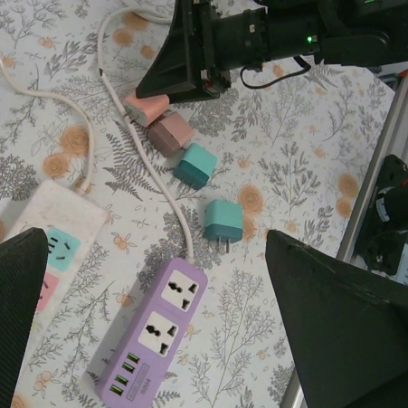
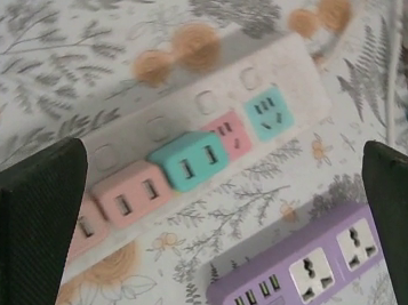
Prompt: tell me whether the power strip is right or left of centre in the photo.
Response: right

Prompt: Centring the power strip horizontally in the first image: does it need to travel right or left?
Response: right

